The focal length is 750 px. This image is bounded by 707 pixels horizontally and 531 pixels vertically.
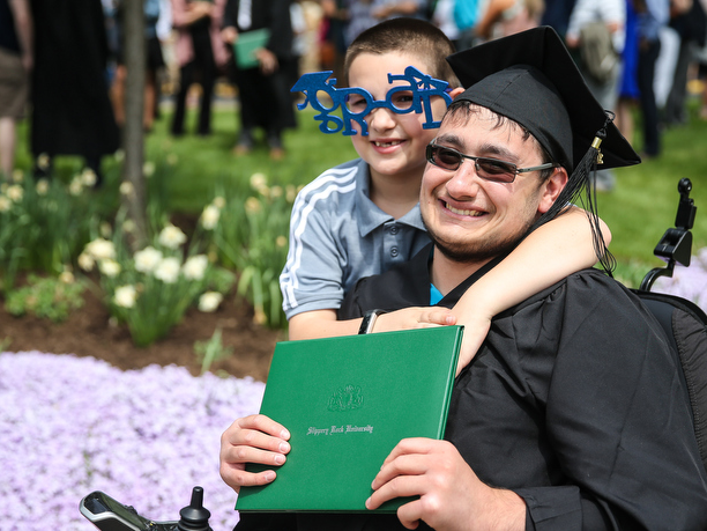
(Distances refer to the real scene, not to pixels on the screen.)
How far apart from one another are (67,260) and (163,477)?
2.32m

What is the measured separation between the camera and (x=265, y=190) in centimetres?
482

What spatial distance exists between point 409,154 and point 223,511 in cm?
144

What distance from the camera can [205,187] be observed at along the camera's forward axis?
6630 millimetres

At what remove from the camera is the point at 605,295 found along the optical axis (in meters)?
1.47

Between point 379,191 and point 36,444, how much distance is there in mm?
1799

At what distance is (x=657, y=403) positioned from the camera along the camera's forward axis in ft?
4.51

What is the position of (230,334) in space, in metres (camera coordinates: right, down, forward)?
(-0.69, 0.39, 4.26)

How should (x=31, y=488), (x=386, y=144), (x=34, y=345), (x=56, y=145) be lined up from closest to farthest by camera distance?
(x=386, y=144)
(x=31, y=488)
(x=34, y=345)
(x=56, y=145)

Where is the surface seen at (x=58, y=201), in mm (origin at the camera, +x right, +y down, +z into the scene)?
(-1863, -401, 4831)

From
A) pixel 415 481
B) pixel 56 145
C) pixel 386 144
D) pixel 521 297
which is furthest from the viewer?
pixel 56 145

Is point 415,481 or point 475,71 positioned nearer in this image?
point 415,481

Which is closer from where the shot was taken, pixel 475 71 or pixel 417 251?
pixel 475 71

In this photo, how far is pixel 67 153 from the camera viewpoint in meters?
5.99

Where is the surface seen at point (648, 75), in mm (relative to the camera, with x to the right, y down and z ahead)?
(3047, -1956, 7701)

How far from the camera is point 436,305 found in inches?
65.6

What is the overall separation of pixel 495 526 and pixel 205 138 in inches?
314

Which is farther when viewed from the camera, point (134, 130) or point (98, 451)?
point (134, 130)

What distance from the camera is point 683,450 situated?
1.36m

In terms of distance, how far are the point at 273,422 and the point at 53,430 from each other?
1957 millimetres

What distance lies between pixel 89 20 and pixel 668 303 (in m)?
5.44

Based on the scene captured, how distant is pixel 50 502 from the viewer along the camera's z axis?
270cm

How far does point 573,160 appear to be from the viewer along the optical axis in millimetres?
1700
